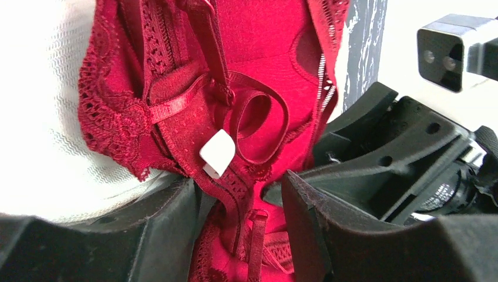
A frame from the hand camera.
Where's the white garment seen at (64, 184) relative to the claw, left or right? Answer in a sentence. It's left for the white garment seen at (64, 184).
What distance separates the white garment seen at (64, 184) from the camera? (in cm) Answer in a sentence. The camera is 9.5 centimetres from the white garment seen at (64, 184).
